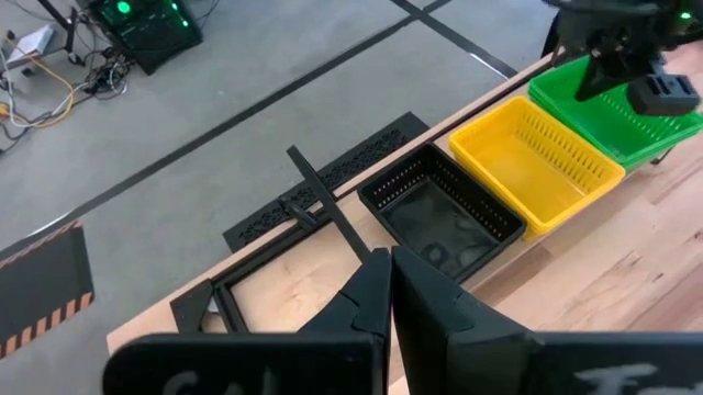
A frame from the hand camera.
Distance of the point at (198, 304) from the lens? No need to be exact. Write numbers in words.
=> Four hundred eighty-one millimetres.
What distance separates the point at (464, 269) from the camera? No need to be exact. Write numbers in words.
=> Three hundred ninety-eight millimetres.
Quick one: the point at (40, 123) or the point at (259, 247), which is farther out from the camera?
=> The point at (40, 123).
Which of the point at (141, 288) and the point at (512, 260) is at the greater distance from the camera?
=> The point at (141, 288).
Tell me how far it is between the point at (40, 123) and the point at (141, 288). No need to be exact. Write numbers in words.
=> One thousand six hundred fifty-one millimetres.
